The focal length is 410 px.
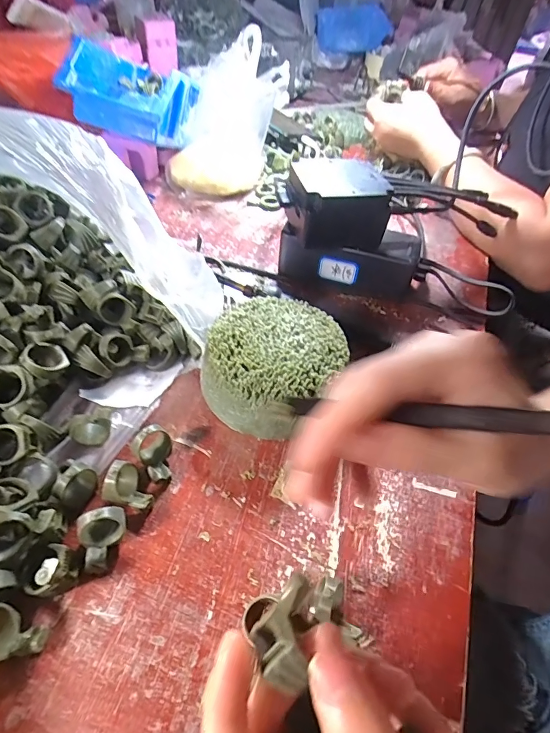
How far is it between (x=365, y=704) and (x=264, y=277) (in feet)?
1.162

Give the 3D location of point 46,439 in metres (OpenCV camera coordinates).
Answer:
(-0.145, 0.046, 0.257)

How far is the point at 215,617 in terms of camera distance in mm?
212

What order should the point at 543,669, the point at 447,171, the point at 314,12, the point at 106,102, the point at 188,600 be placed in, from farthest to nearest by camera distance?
the point at 314,12, the point at 447,171, the point at 106,102, the point at 543,669, the point at 188,600

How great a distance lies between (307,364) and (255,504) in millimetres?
96

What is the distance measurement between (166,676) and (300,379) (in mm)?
172

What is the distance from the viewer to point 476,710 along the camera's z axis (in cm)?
32.1

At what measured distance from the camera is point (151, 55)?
712mm

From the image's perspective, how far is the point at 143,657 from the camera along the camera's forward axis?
19.9cm

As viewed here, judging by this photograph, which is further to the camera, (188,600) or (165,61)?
(165,61)

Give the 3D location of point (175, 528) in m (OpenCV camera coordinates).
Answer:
(-0.059, 0.096, 0.242)

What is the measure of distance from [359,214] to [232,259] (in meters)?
0.147

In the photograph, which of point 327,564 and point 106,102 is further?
point 106,102

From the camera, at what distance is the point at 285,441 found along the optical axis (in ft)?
0.936

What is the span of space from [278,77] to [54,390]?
0.448 m

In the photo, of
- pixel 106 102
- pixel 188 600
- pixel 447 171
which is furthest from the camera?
pixel 447 171

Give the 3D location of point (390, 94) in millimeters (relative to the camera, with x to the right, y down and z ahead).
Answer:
(166, -390, 583)

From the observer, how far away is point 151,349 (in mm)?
319

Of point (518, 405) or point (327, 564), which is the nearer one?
point (518, 405)

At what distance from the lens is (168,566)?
22.7 centimetres

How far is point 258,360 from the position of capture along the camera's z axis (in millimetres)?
274

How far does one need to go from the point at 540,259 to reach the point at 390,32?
0.786m

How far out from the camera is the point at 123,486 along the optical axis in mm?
247
